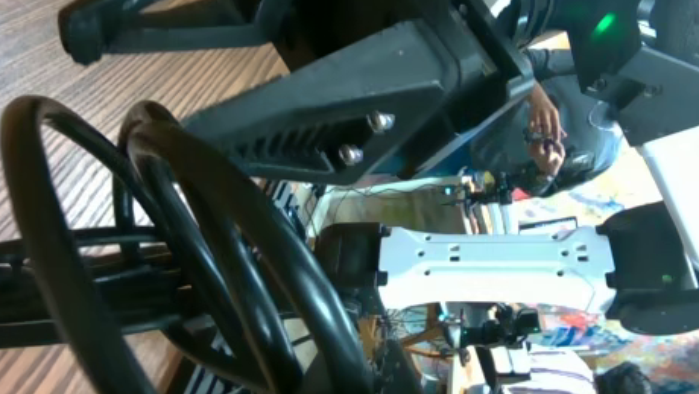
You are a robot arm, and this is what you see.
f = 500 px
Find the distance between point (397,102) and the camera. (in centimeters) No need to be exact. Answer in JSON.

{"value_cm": 12}

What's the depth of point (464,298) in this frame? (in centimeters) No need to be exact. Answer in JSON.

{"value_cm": 43}

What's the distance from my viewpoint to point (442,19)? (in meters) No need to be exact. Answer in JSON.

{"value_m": 0.12}

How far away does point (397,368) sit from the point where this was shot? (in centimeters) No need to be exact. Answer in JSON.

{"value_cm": 8}

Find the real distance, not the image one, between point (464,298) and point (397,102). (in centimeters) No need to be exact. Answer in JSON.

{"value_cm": 34}

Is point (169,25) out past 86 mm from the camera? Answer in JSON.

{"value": true}

